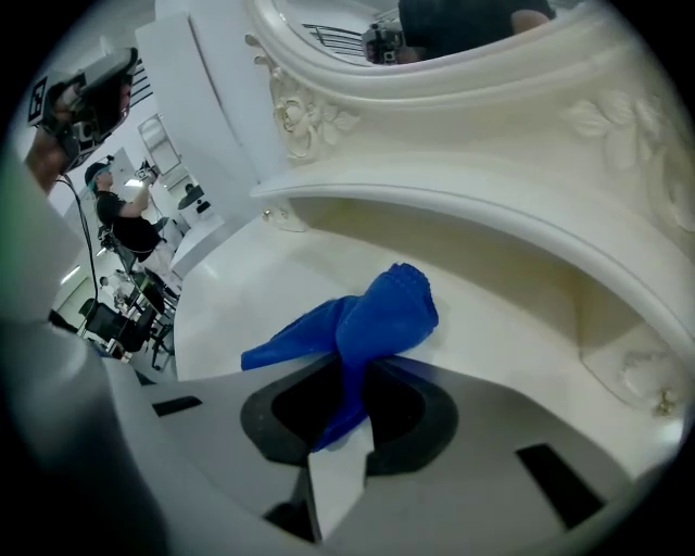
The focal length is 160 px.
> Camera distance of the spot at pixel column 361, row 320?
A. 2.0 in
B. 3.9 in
B.
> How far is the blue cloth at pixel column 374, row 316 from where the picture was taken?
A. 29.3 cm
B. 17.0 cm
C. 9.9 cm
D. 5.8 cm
C.
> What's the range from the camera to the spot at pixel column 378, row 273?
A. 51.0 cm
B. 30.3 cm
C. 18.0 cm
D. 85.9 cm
C.
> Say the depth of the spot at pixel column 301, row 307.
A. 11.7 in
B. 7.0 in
B.
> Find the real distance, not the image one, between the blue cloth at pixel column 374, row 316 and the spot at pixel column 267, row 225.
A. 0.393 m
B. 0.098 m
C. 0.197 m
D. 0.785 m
A.
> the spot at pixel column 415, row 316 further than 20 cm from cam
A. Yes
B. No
B.
